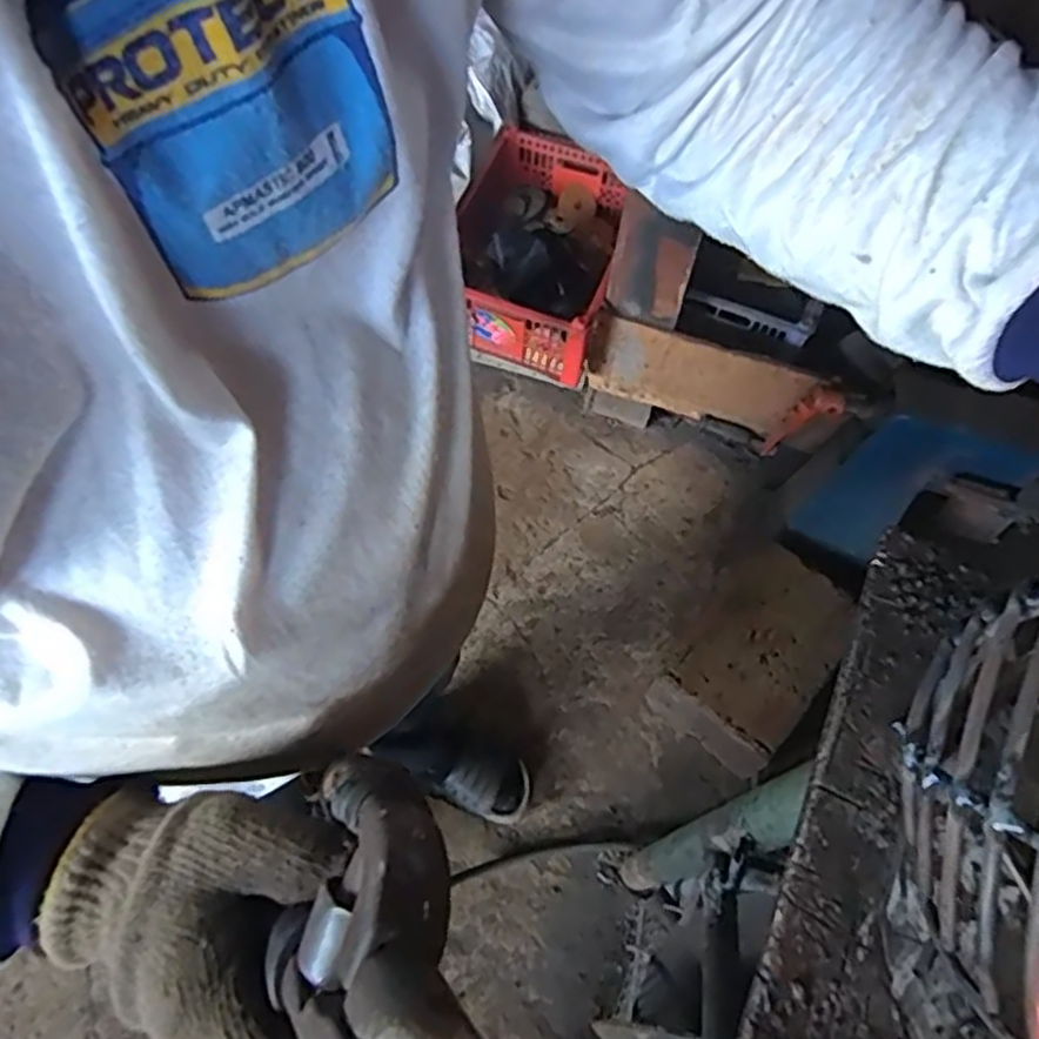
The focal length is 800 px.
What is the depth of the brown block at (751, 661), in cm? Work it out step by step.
Opposite edges: (811, 569), (689, 737)
Actual size ≈ 32.9 cm
Apparent size = √((811 − 689)² + (737 − 569)²) = 208 px
Depth = focal length × actual size ÷ apparent size = 800 × 32.9 ÷ 208 = 126.5 cm
